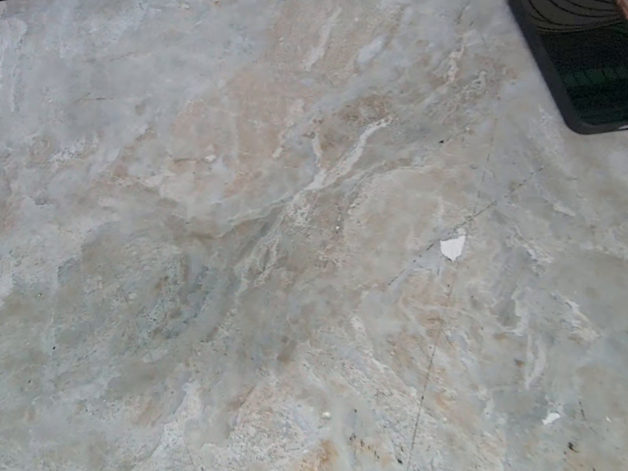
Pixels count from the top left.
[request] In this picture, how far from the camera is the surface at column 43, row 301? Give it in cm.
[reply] 25.8
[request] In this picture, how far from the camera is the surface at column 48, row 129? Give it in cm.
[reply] 31.8
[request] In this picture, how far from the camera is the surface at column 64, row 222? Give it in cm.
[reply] 28.5
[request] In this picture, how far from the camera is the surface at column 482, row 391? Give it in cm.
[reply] 28.1
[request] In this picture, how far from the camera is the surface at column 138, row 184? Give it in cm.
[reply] 30.7
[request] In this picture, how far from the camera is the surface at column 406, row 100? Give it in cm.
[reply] 37.3
